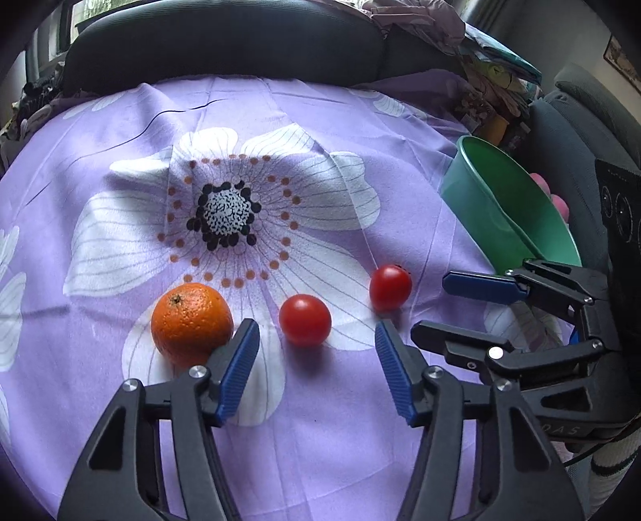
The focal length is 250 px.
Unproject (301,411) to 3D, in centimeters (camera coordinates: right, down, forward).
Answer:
(-1.0, 7.9, 11.3)

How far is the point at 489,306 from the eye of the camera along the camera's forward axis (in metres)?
0.154

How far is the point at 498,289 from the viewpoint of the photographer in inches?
5.03

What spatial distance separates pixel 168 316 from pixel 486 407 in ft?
0.442

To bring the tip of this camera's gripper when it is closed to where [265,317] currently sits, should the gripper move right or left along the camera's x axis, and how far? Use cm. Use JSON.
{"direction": "left", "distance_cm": 3.3}

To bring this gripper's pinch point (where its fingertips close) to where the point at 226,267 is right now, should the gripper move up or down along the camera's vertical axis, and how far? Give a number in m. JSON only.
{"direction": "up", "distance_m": 0.031}

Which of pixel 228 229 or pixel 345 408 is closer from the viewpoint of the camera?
pixel 345 408

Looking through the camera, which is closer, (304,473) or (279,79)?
(304,473)

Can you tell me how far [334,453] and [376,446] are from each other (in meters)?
0.024

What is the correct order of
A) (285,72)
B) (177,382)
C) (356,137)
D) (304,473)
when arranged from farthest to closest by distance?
(285,72) → (356,137) → (304,473) → (177,382)

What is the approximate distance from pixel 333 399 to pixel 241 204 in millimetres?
135

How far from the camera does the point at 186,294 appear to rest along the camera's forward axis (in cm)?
10.2

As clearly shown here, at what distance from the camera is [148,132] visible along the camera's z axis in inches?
7.52

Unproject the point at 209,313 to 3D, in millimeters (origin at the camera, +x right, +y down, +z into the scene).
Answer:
(-49, 22, 99)

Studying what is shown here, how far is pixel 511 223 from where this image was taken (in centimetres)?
13.8

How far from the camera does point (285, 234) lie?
16.5 cm

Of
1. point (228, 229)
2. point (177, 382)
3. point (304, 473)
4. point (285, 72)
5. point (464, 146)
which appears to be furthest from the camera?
point (285, 72)

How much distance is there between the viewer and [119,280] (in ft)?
0.340

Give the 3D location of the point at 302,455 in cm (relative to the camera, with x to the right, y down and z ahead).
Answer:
(-1.0, 9.8, 9.6)

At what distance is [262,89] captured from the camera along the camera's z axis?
12.20 inches

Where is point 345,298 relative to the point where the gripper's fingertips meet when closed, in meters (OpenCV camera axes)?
(0.016, -0.011, 0.029)

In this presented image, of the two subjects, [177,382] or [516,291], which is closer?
[177,382]

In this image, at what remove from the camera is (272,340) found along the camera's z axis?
0.132m

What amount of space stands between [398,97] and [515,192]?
0.375 m

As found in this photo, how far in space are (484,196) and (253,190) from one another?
17.5 centimetres

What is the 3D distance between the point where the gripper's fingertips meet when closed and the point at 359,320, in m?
0.034

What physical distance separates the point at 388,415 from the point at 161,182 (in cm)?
21.0
